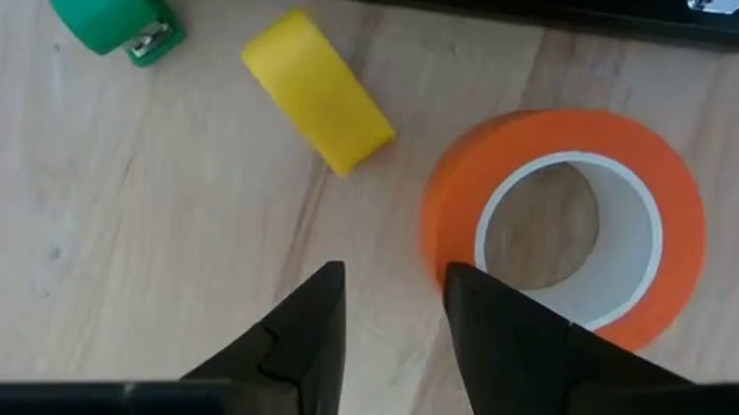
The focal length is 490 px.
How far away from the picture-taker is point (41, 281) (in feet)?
0.426

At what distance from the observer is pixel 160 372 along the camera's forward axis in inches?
5.34

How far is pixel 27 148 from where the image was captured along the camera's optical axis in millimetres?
124

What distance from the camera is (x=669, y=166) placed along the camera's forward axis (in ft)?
0.351

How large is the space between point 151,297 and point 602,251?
0.122m

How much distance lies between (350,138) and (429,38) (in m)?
0.036

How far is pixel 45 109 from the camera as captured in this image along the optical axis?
0.401 ft

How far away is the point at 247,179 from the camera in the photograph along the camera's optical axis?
0.418 feet

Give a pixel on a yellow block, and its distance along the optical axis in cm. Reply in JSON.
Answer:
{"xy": [317, 91], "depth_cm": 10.3}

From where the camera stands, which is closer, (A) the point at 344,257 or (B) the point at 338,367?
(B) the point at 338,367

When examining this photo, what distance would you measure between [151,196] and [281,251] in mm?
38

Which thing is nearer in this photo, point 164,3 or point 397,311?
point 164,3

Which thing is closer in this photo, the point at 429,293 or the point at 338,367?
the point at 338,367

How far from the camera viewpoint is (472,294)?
0.090 metres

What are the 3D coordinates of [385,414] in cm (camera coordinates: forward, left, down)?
(14.0, -0.5, 5.9)

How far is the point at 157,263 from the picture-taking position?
0.427ft

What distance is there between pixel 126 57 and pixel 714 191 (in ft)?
0.524

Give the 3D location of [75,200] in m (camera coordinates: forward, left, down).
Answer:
(0.127, 0.079, -0.002)

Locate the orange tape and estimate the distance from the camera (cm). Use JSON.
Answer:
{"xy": [563, 220], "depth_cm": 13.2}
